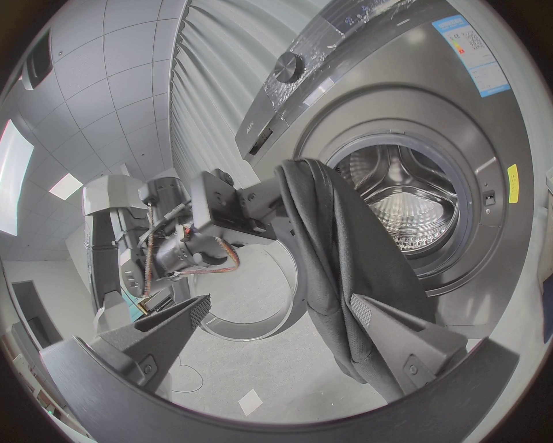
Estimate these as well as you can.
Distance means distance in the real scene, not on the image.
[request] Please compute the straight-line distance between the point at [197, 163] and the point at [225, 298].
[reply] 2.396 m
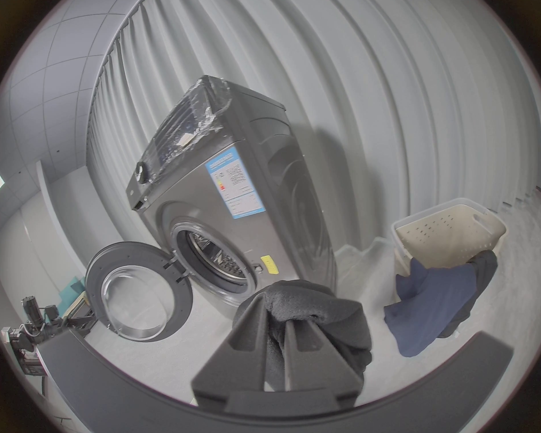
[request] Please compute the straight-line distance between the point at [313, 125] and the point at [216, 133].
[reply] 0.600 m
